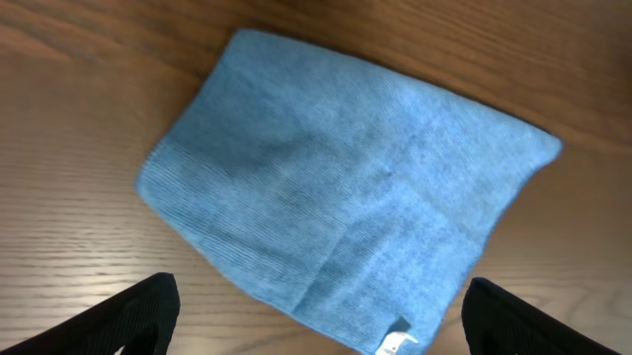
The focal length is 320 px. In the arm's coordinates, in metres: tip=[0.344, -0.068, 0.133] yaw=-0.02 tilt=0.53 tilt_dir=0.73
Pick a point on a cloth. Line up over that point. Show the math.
Cloth: at (334, 176)
Going straight down, the gripper lands at: (239, 208)
Gap right in the picture ≈ 0.070 m
Gap up in the picture ≈ 0.020 m
Picture right, in the arm's axes = (cos(yaw), sin(yaw)) = (cos(-0.02), sin(-0.02)) = (1.000, -0.020)
Picture up, in the arm's axes = (-sin(yaw), cos(yaw)) = (0.020, 1.000)
Move = gap right × picture right + gap up × picture up = 0.070 × (1.000, -0.020) + 0.020 × (0.020, 1.000) = (0.070, 0.019) m
New position = tip + move = (0.344, -0.068) + (0.070, 0.019) = (0.414, -0.049) m
Length of the move = √(0.070² + 0.019²) = 0.073 m
Lined up to begin with (within 0.02 m)? 0.073 ≥ 0.02, so no
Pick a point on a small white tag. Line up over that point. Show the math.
Small white tag: at (396, 336)
Going straight down, the gripper lands at: (239, 208)
Gap right in the picture ≈ 0.143 m
Gap up in the picture ≈ -0.131 m
Picture right, in the arm's axes = (cos(yaw), sin(yaw)) = (cos(-0.02), sin(-0.02)) = (1.000, -0.020)
Picture up, in the arm's axes = (-sin(yaw), cos(yaw)) = (0.020, 1.000)
Move = gap right × picture right + gap up × picture up = 0.143 × (1.000, -0.020) + (-0.131) × (0.020, 1.000) = (0.140, -0.134) m
New position = tip + move = (0.344, -0.068) + (0.140, -0.134) = (0.484, -0.202) m
Length of the move = √(0.140² + (-0.134)²) = 0.194 m
Lined up to begin with (within 0.02 m)? 0.194 ≥ 0.02, so no
